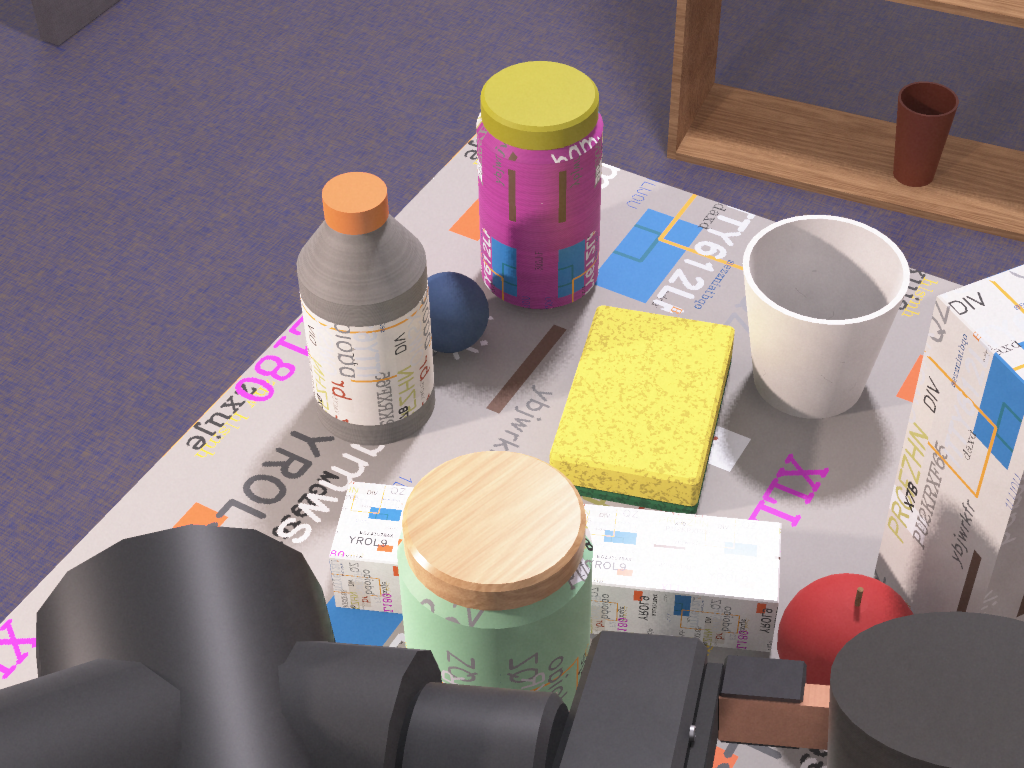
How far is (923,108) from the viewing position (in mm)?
2039

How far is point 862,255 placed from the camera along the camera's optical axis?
853 millimetres

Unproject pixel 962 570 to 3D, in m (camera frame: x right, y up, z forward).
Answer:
(0.191, -0.079, 0.713)

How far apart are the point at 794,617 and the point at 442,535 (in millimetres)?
179

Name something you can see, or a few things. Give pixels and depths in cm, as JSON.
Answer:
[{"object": "jar", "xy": [498, 573], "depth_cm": 60.9}]

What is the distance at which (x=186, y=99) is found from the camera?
7.292 feet

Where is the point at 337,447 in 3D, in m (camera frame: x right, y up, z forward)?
(-0.088, -0.032, 0.850)

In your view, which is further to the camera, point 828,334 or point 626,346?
point 626,346

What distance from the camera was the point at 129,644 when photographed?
1.673 feet

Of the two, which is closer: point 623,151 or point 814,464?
point 814,464

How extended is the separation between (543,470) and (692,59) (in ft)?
4.912

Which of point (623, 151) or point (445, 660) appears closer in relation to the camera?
point (445, 660)

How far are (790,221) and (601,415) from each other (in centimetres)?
13.9

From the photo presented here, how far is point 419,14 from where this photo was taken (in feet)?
7.736

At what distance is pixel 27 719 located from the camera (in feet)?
1.507

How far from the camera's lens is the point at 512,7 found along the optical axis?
236.7cm

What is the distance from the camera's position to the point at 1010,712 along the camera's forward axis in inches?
17.98

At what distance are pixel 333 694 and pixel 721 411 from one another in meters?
0.405
